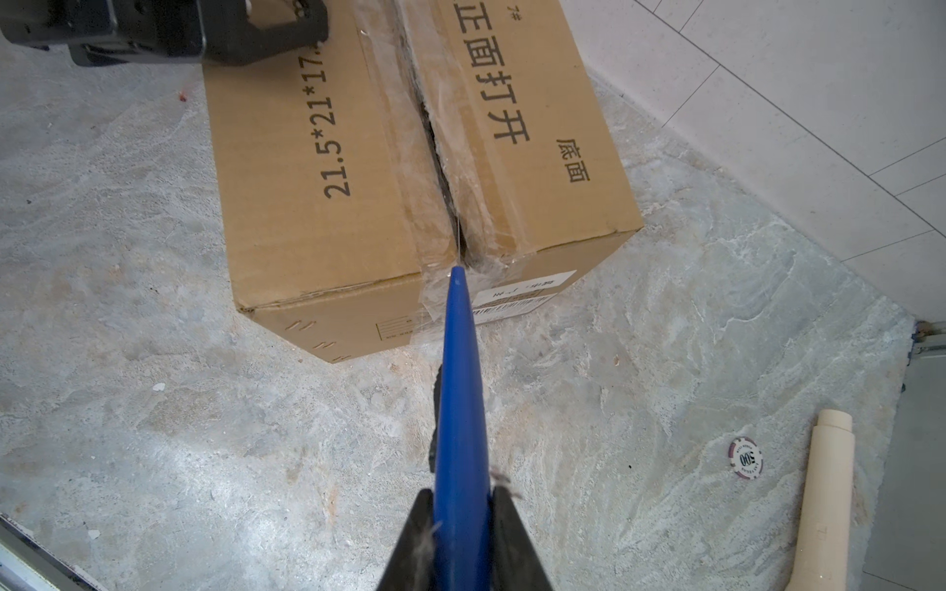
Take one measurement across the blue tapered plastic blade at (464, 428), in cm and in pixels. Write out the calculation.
Real span ≈ 1.3 cm
Endpoints: (437, 429), (485, 428)
Span in pixels = √((485 − 437)² + (429 − 428)²) = 48 px
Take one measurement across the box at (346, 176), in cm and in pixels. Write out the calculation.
Real span ≈ 9.9 cm
Endpoints: (222, 210), (432, 154)
Span in pixels = √((432 − 222)² + (210 − 154)²) = 217 px
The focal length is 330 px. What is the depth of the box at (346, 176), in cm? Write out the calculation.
Depth = focal length × real span / span in pixels = 330 × 9.9 / 217 = 15.1 cm
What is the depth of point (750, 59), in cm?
37.6
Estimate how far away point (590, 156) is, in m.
0.18
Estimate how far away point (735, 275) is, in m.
0.42
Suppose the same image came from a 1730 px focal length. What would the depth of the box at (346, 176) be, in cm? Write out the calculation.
Depth = focal length × real span / span in pixels = 1730 × 9.9 / 217 = 78.9 cm
